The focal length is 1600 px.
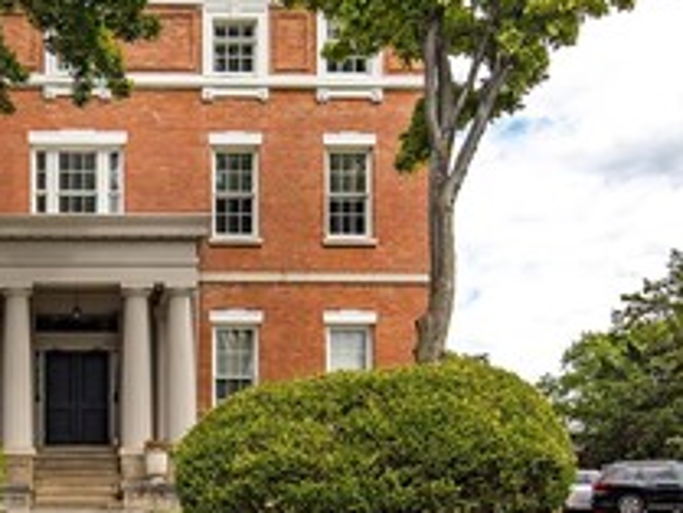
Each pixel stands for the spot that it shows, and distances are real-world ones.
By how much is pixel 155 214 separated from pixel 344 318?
442cm

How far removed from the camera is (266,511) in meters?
18.5

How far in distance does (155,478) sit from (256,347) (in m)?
4.56

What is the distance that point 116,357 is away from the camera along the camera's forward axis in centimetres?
3030

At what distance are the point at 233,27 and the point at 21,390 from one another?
8618 mm

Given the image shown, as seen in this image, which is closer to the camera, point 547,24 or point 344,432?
point 344,432

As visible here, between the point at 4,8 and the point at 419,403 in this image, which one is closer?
the point at 419,403

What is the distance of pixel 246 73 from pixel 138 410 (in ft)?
24.1

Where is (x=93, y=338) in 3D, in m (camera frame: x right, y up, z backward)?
(-4.71, -1.57, -30.17)

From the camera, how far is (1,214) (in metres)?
28.7

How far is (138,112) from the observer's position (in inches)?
1199

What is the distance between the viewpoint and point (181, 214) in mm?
29120

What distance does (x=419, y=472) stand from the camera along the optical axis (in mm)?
18450

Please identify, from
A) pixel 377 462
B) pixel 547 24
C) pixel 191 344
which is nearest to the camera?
pixel 377 462

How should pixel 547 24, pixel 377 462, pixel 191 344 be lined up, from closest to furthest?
pixel 377 462 → pixel 547 24 → pixel 191 344

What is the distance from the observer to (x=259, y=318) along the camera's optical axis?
30.6 m

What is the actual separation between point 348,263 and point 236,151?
3.02m

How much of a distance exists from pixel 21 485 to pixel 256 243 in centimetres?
690

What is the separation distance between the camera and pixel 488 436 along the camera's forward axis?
18577 millimetres

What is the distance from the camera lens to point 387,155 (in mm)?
31242

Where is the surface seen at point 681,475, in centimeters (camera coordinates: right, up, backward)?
(694, -453, -3463)

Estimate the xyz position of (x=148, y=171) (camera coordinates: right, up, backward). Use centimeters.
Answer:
(-367, 162, -3038)

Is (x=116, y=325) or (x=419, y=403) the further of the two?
(x=116, y=325)
